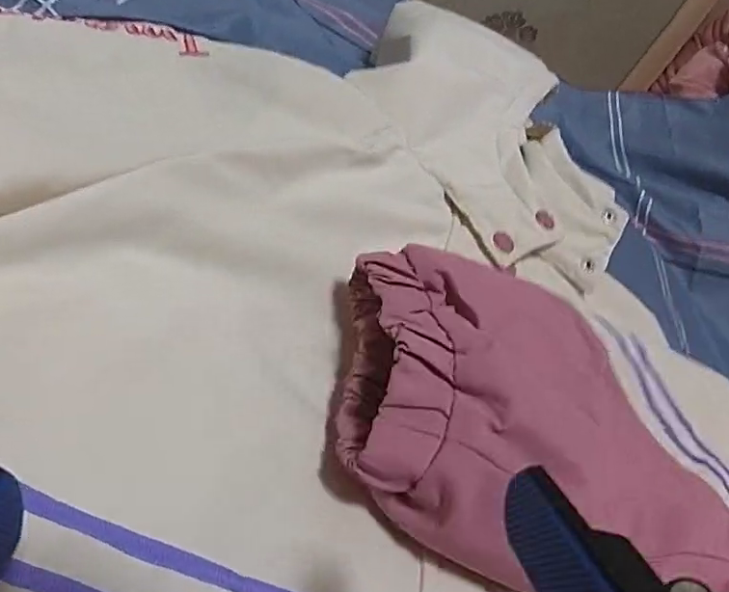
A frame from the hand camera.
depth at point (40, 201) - 18.1 centimetres
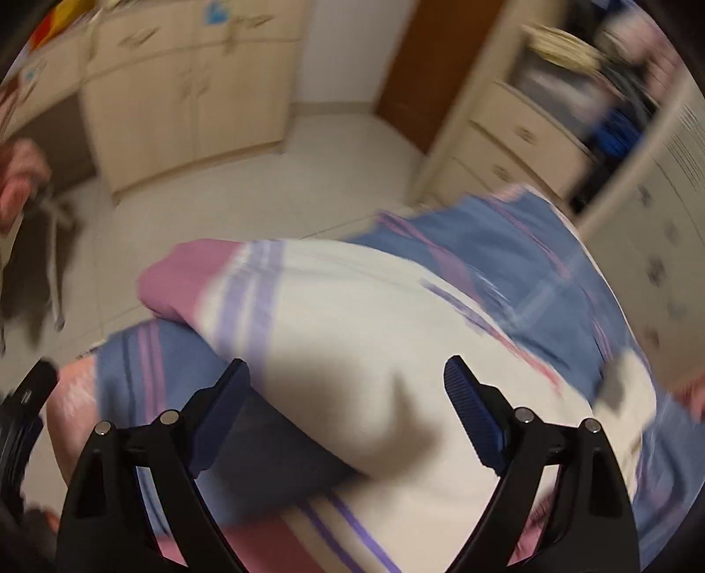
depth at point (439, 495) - 14.4 centimetres
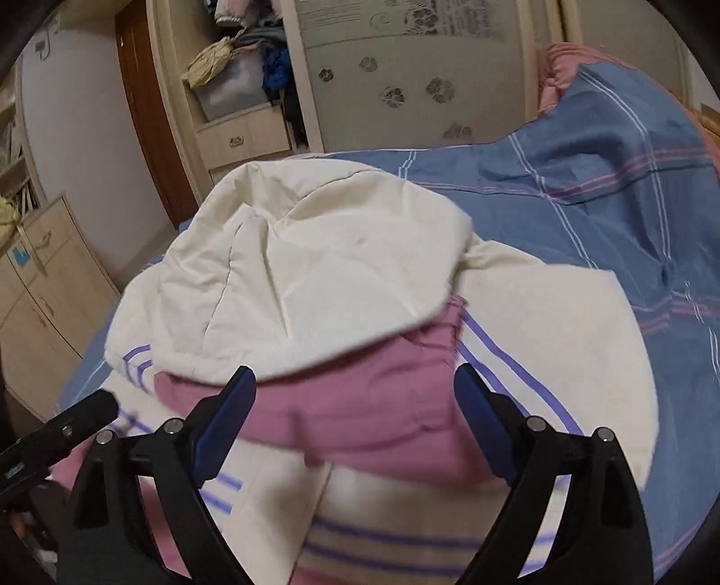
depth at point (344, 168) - 28.9 centimetres
